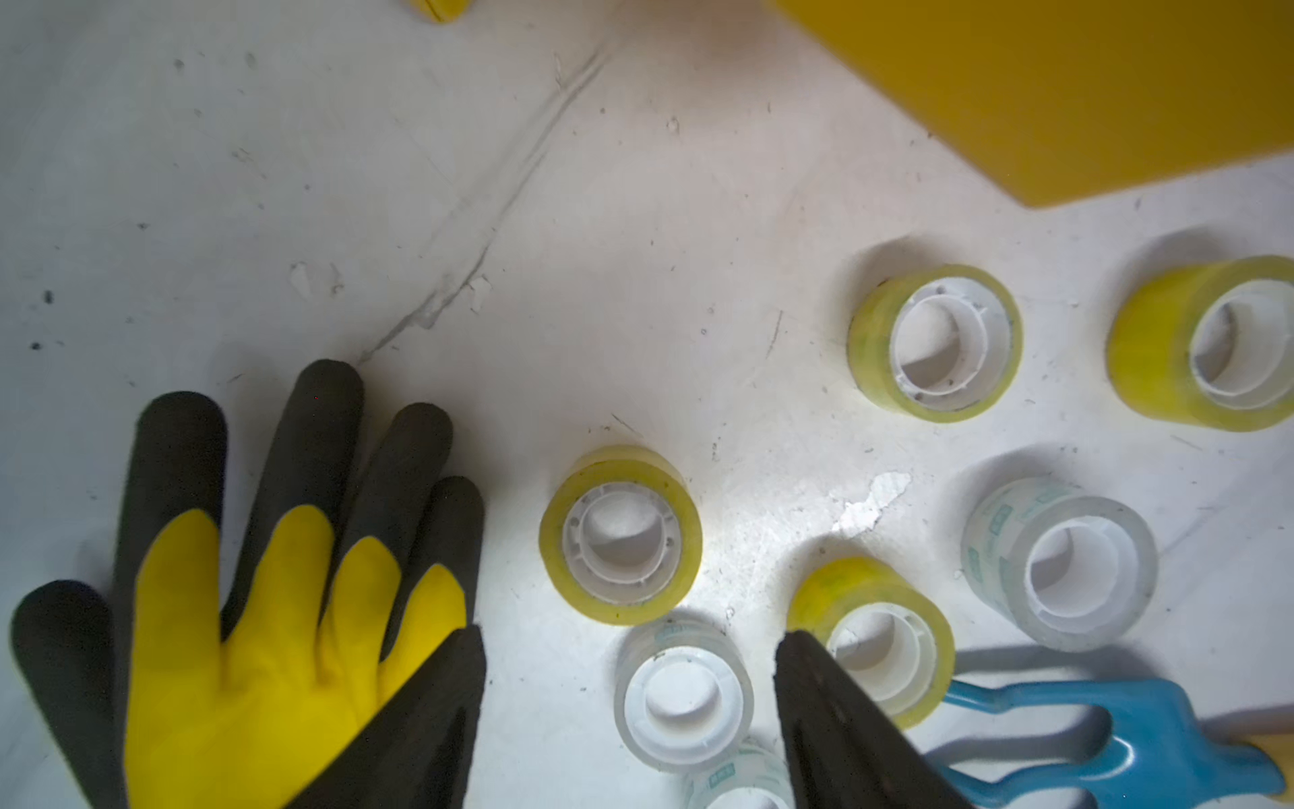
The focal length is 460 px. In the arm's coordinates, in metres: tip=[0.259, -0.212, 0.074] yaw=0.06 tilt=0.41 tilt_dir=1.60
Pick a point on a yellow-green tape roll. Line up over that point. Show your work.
Yellow-green tape roll: pixel (622, 524)
Going straight down, the gripper lands at: (634, 547)
Error right in the image ~ -0.004 m
Error up in the image ~ 0.007 m
Image right, in the arm's axes = (cos(yaw), sin(yaw)) = (cos(0.06), sin(0.06)) = (0.998, 0.060)
Image up, in the arm's axes = (-sin(yaw), cos(yaw)) = (-0.060, 0.998)
Move = error right * image right + error up * image up = -0.004 * (0.998, 0.060) + 0.007 * (-0.060, 0.998) = (-0.004, 0.007) m
New position = tip + move = (0.259, -0.212) + (-0.004, 0.007) = (0.255, -0.205) m
Distance to move = sqrt((-0.004)**2 + 0.007**2) = 0.008 m
Lined up before moving (within 0.02 m)? 0.008 < 0.02, so yes
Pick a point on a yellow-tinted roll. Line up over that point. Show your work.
Yellow-tinted roll: pixel (856, 602)
Going straight down, the gripper lands at: (634, 547)
Error right in the image ~ 0.067 m
Error up in the image ~ -0.011 m
Image right, in the arm's axes = (cos(yaw), sin(yaw)) = (cos(0.06), sin(0.06)) = (0.998, 0.060)
Image up, in the arm's axes = (-sin(yaw), cos(yaw)) = (-0.060, 0.998)
Move = error right * image right + error up * image up = 0.067 * (0.998, 0.060) + (-0.011) * (-0.060, 0.998) = (0.068, -0.007) m
New position = tip + move = (0.259, -0.212) + (0.068, -0.007) = (0.327, -0.219) m
Distance to move = sqrt(0.068**2 + (-0.007)**2) = 0.068 m
Lined up before moving (within 0.02 m)? 0.068 >= 0.02, so no
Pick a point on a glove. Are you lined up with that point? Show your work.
Glove: pixel (199, 706)
Going straight down, the gripper lands at: (634, 547)
Error right in the image ~ -0.118 m
Error up in the image ~ -0.029 m
Image right, in the arm's axes = (cos(yaw), sin(yaw)) = (cos(0.06), sin(0.06)) = (0.998, 0.060)
Image up, in the arm's axes = (-sin(yaw), cos(yaw)) = (-0.060, 0.998)
Move = error right * image right + error up * image up = -0.118 * (0.998, 0.060) + (-0.029) * (-0.060, 0.998) = (-0.116, -0.036) m
New position = tip + move = (0.259, -0.212) + (-0.116, -0.036) = (0.143, -0.248) m
Distance to move = sqrt((-0.116)**2 + (-0.036)**2) = 0.121 m
Lined up (within 0.02 m)? 0.121 >= 0.02, so no
